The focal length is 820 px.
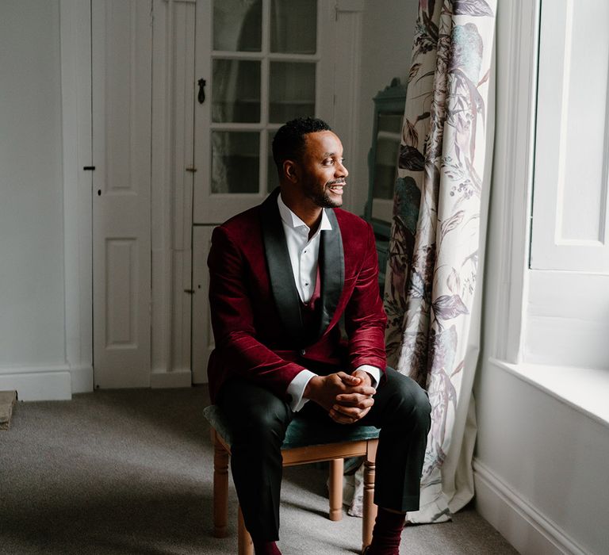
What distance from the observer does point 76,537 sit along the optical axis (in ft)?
7.97

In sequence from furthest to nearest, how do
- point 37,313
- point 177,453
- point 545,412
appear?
point 37,313 → point 177,453 → point 545,412

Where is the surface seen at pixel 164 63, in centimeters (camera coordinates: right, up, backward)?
(-65, 99, -381)

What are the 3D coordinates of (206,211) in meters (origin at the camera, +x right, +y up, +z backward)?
(-0.48, 0.32, -4.00)

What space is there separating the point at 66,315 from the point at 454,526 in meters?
2.10

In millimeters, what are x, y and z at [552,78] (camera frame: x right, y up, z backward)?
(710, 571, -2361)

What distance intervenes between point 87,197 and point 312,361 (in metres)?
1.91

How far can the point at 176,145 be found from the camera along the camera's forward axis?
3893 millimetres

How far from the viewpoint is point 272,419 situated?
205cm

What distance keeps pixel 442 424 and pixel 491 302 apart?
419 mm

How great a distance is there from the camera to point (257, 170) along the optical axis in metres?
4.06

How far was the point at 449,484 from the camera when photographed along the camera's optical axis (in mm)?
2676

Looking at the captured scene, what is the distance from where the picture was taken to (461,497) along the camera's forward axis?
2.67 m

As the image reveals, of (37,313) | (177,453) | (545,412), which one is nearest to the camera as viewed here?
(545,412)

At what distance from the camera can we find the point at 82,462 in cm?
303

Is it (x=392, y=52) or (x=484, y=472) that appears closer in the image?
(x=484, y=472)

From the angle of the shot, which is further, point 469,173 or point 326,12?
point 326,12

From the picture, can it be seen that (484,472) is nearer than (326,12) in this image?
Yes

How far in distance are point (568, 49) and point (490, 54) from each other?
0.77ft

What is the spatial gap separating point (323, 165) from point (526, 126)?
0.65 meters

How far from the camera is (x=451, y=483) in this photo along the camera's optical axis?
268 cm

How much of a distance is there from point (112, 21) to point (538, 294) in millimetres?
2319

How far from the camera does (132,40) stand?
3.74 meters
